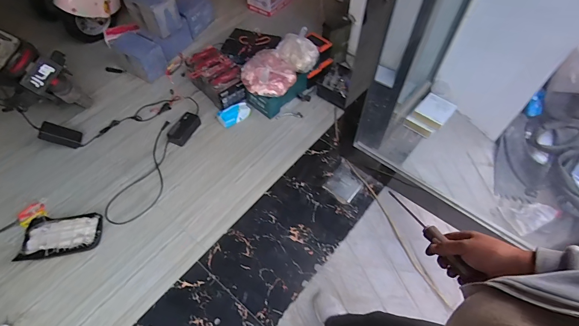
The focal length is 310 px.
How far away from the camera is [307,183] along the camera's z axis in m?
1.409

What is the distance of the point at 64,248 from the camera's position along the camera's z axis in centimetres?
119.7

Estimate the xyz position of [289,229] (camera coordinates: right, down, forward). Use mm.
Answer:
(1, 274, 1290)

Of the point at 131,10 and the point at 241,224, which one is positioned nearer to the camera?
the point at 241,224

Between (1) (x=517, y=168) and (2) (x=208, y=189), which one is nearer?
(2) (x=208, y=189)

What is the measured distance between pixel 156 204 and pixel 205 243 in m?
0.296

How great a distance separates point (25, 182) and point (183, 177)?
0.719 metres

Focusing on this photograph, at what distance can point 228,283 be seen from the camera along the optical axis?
1.158 metres

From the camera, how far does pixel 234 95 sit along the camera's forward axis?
65.13 inches

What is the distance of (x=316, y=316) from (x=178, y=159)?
922 millimetres

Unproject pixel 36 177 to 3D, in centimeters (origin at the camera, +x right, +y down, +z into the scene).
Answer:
(-116.6, 6.6, 144.3)

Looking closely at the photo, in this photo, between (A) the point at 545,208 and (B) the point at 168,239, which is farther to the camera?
(A) the point at 545,208

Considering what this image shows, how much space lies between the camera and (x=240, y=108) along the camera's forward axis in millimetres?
1600

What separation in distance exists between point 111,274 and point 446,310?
1.280m

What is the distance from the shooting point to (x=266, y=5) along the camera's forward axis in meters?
2.167

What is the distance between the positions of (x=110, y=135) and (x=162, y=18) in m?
0.678

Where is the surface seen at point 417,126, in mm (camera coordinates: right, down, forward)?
(644, -184, 1577)

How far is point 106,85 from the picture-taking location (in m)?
1.879

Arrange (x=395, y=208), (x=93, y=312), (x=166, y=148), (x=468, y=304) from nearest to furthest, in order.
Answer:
(x=468, y=304) < (x=93, y=312) < (x=395, y=208) < (x=166, y=148)

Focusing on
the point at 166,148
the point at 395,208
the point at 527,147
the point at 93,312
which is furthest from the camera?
the point at 527,147

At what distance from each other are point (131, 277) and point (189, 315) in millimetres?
267

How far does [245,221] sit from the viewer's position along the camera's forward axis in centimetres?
130.3

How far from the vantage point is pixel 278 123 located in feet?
5.333
